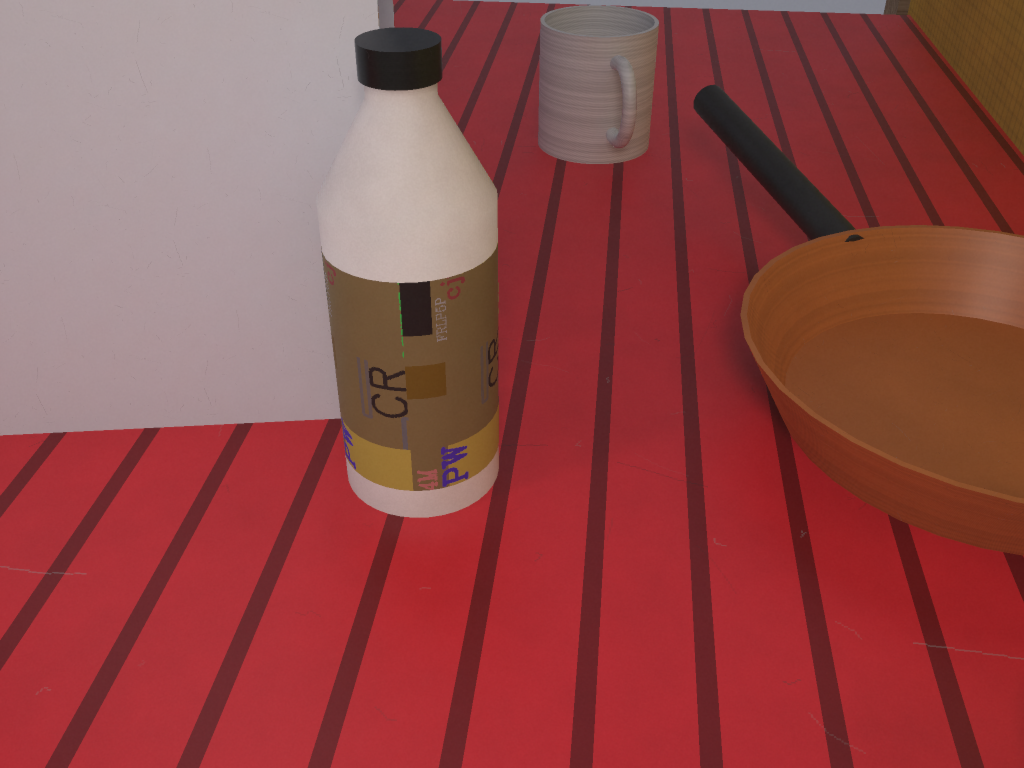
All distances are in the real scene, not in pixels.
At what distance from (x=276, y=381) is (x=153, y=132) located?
126mm

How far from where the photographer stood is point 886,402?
1.608 feet

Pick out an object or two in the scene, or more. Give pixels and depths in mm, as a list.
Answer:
- mug (596,83): 711 mm

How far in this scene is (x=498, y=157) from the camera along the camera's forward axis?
755 mm

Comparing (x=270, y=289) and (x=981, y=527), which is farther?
(x=270, y=289)

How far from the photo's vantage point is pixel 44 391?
1.512 ft

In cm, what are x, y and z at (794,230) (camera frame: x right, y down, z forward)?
(18.5, -10.0, 65.5)

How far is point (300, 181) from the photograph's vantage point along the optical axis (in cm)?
41.4

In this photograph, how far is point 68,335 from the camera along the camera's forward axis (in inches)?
17.53

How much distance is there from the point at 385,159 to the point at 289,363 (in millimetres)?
147

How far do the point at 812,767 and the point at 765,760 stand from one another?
0.01 metres

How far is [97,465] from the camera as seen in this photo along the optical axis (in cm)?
45.4

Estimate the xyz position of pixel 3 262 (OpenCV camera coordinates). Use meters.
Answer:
(-0.215, -0.051, 0.423)

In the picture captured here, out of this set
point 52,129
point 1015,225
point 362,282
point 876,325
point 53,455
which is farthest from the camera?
point 1015,225

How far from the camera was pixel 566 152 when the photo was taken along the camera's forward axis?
2.450 feet

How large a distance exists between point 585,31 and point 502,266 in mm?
262

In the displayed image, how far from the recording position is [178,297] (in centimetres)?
44.0

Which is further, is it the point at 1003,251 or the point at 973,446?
the point at 1003,251
